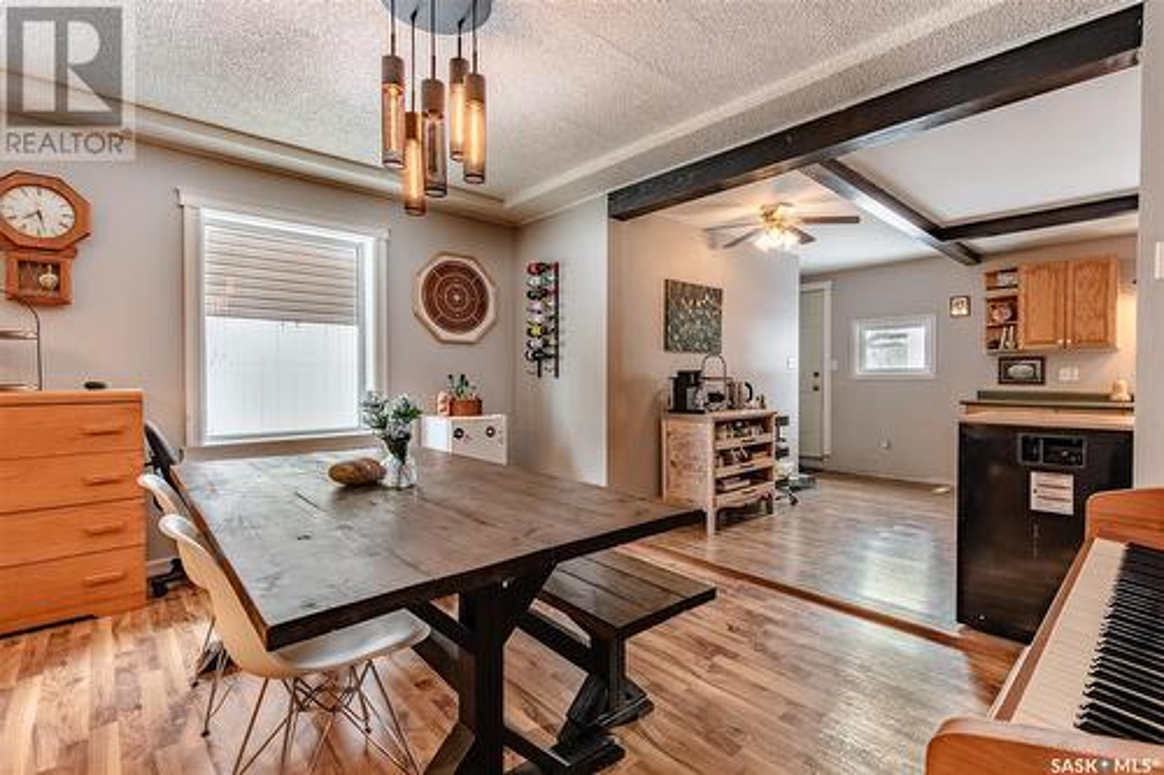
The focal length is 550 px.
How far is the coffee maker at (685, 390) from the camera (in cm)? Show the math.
Edges: (687, 369), (687, 412)
Actual size ≈ 33.5 cm
Size in pixels = 412 - 369 = 43 px
Depth = focal length · actual size / size in pixels = 550 · 33.5 / 43 = 428.5 cm
